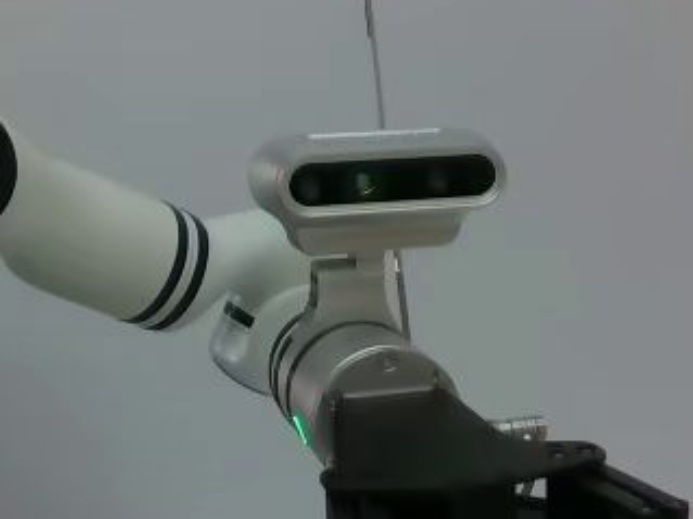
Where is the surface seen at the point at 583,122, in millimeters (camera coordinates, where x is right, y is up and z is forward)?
(160, 92, 904)

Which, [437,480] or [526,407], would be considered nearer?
[437,480]

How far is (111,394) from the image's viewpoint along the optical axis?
0.886 meters

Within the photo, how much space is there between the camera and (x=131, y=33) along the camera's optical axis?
2.842 feet

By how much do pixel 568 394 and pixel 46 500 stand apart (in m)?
0.367

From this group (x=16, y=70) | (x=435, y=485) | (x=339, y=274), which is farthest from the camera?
(x=16, y=70)

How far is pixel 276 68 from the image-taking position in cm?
87.9

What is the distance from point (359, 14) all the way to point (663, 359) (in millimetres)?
317

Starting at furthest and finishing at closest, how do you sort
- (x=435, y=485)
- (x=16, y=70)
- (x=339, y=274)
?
(x=16, y=70) → (x=339, y=274) → (x=435, y=485)

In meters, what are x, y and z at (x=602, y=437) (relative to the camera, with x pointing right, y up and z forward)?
(0.178, -0.124, 0.927)

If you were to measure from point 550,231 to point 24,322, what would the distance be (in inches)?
14.28

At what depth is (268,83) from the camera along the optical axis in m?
0.880

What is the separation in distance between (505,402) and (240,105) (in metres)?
0.276

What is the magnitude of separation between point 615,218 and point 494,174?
0.405m

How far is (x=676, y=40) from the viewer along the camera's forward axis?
0.905m

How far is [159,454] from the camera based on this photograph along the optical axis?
895 millimetres

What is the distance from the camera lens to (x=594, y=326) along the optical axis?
3.017 ft

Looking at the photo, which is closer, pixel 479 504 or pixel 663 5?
pixel 479 504

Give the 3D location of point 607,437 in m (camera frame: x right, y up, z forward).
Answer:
(0.181, -0.124, 0.928)

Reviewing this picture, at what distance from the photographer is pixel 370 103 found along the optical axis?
0.892m

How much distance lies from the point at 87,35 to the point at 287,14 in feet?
0.435

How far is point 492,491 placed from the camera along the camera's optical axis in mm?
453

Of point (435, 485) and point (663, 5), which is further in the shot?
point (663, 5)
